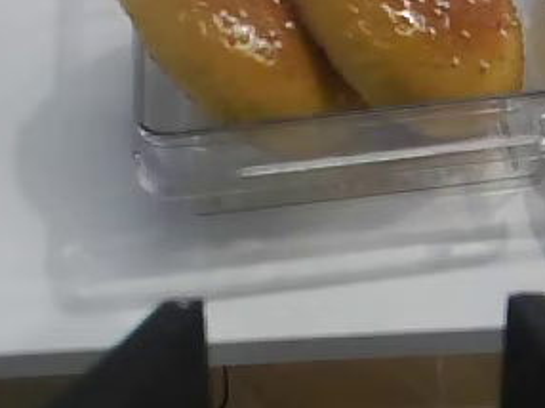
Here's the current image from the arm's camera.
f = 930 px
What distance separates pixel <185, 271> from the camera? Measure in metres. ~0.296 metres
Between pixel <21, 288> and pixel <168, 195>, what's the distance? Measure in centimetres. ~6.1 centimetres
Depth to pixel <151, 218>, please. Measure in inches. ~12.1 inches
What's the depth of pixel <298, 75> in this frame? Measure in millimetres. ~265 millimetres
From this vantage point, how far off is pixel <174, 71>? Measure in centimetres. ~26.6 centimetres
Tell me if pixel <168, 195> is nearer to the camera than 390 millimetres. yes
